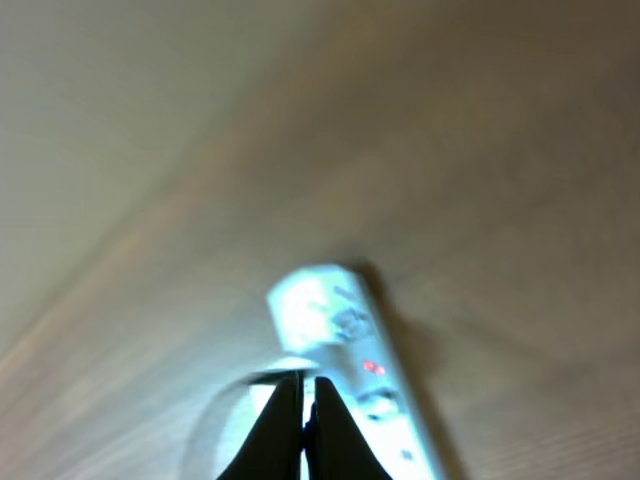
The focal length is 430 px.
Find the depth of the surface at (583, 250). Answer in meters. About 0.236 meters from the camera.
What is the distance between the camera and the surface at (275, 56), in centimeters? Depth: 40.6 centimeters.
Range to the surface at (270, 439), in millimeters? The depth is 65 millimeters.
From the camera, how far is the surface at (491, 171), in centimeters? 27.3 centimeters from the camera.
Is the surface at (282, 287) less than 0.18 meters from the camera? No
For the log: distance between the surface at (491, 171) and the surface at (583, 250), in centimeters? Around 7.0 centimeters.
